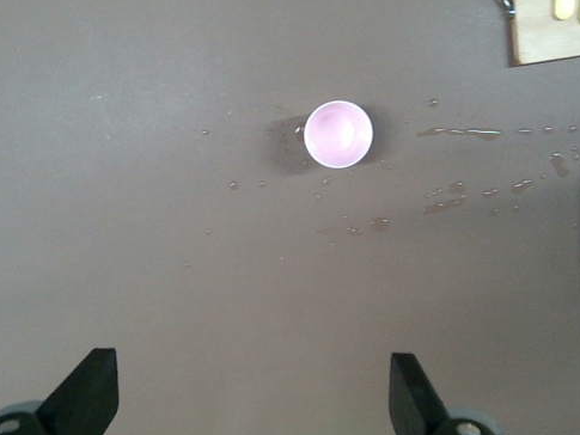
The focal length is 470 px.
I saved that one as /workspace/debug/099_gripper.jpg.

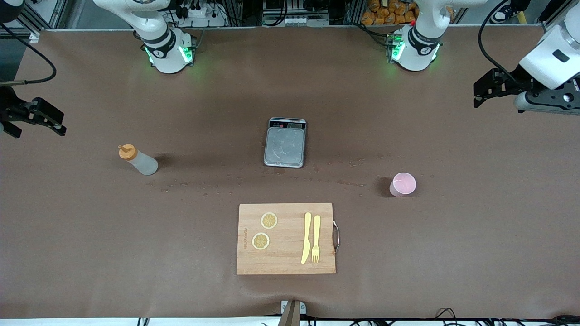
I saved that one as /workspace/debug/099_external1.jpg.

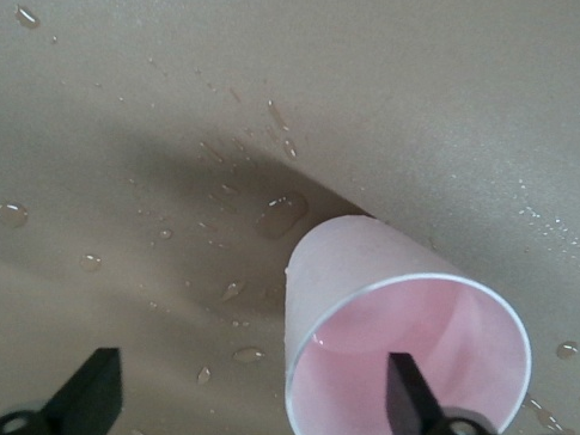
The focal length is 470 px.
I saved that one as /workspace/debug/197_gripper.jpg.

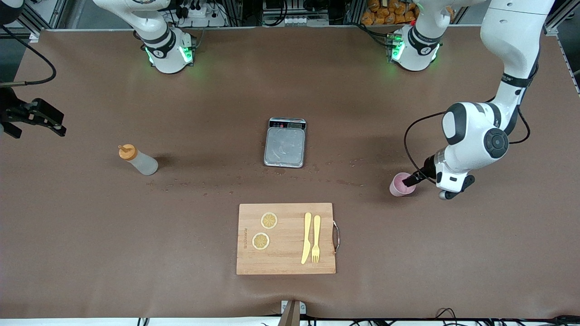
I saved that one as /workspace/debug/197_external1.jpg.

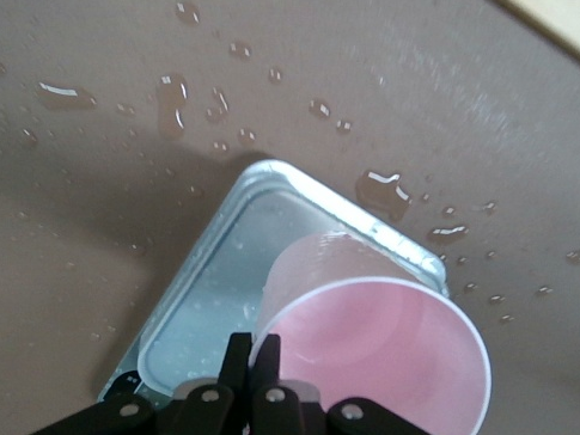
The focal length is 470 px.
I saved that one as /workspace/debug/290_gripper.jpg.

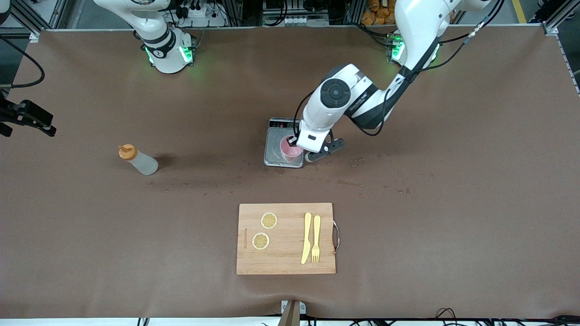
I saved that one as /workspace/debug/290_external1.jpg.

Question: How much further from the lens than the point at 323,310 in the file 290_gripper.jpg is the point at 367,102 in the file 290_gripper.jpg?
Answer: 51 millimetres

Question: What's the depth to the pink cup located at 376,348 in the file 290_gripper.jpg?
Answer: 207 millimetres

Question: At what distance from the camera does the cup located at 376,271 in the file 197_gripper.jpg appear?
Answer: 141 millimetres

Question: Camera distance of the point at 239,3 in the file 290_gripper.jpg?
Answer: 238 millimetres

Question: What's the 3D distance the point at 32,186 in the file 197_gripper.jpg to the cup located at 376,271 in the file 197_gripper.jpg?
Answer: 146 millimetres

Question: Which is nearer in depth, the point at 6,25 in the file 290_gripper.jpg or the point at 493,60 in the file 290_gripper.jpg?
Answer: the point at 6,25 in the file 290_gripper.jpg

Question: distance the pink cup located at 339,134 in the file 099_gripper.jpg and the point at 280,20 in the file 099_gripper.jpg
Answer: 162 millimetres

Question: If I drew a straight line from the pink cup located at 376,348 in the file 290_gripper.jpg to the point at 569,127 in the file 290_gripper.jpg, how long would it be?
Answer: 197 millimetres

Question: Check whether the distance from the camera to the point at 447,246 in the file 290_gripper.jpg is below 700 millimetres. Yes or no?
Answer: yes

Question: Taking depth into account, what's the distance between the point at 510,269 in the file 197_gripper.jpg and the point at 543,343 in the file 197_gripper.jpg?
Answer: 52 millimetres

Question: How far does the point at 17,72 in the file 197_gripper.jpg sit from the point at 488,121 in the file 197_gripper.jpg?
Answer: 198 millimetres

